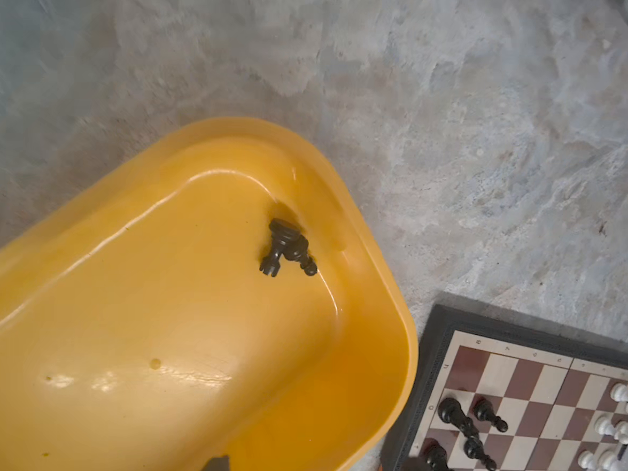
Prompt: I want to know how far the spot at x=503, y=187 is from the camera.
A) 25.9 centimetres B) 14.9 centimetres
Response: A) 25.9 centimetres

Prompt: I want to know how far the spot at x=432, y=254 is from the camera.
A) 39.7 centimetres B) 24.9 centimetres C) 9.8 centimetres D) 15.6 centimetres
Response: B) 24.9 centimetres

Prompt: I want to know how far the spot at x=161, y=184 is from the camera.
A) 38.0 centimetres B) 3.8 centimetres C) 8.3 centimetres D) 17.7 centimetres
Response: D) 17.7 centimetres

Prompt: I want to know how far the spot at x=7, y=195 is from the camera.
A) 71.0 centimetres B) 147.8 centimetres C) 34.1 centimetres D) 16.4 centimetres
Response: D) 16.4 centimetres

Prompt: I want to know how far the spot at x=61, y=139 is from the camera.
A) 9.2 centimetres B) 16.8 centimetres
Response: B) 16.8 centimetres

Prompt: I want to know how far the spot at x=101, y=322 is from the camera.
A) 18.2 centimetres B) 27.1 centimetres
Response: A) 18.2 centimetres

